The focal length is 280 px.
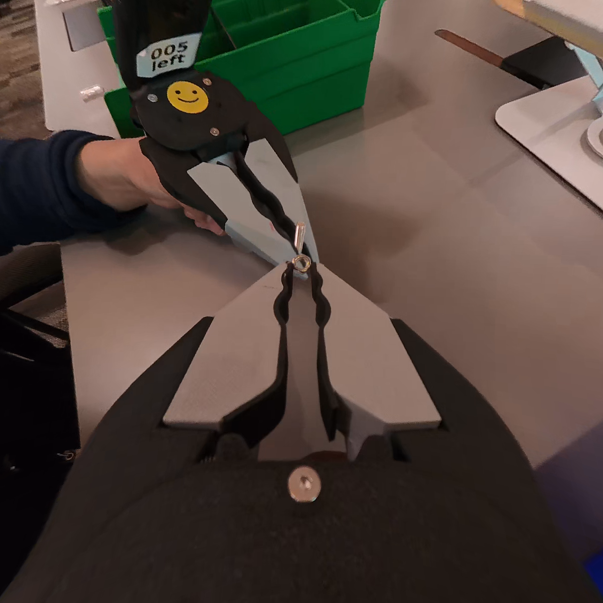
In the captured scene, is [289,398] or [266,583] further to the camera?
[289,398]

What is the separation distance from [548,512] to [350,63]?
38.4 cm

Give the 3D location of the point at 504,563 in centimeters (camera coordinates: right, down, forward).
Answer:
(3.0, 3.8, 4.2)

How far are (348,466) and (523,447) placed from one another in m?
0.198

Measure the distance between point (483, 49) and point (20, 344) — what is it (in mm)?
841

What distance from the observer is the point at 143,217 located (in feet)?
1.040

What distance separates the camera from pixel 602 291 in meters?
0.218

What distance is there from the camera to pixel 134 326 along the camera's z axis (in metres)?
0.257

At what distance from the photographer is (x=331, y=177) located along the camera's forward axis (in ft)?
1.004

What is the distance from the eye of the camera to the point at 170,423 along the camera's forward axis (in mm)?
65

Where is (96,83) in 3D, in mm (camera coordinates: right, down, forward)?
(-350, -375, 468)

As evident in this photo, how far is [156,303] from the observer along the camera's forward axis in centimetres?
26.5

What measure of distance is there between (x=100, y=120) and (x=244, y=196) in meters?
0.408

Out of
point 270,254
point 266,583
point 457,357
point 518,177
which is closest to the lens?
point 266,583

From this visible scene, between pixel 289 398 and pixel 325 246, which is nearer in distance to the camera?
pixel 289 398

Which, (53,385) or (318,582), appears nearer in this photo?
(318,582)

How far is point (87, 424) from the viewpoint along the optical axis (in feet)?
0.739

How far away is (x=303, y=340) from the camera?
0.232 metres

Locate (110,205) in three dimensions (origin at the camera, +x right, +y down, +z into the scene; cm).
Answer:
(-19.6, -9.9, 28.4)

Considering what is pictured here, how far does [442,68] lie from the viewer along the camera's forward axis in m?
0.366

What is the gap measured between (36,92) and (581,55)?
326.7 centimetres

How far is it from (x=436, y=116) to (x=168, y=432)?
41.2 cm

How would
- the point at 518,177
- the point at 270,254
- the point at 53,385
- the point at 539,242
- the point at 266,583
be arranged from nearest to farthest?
the point at 266,583 → the point at 270,254 → the point at 539,242 → the point at 518,177 → the point at 53,385
